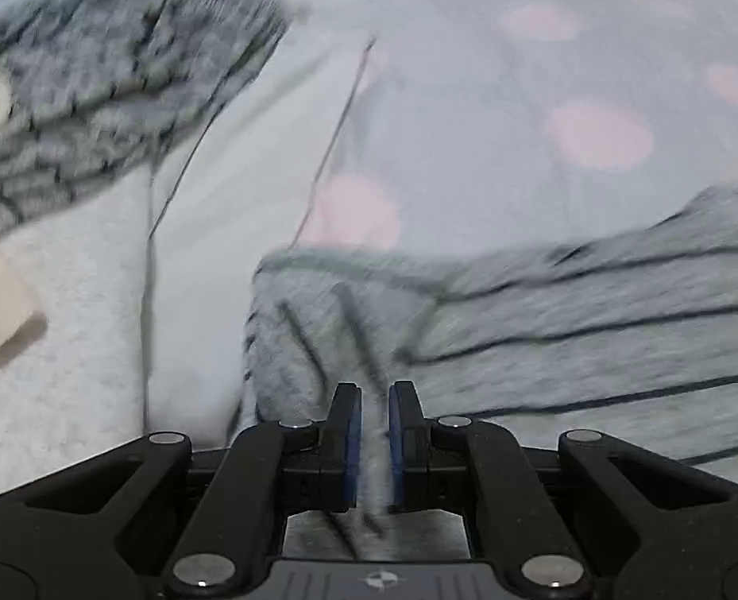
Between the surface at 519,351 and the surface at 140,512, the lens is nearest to the surface at 140,512.
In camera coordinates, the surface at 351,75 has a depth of 0.354 m.
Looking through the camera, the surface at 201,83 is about 0.311 m away.
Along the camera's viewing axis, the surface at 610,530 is 0.073 m out.
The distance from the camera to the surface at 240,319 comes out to 0.244 m.
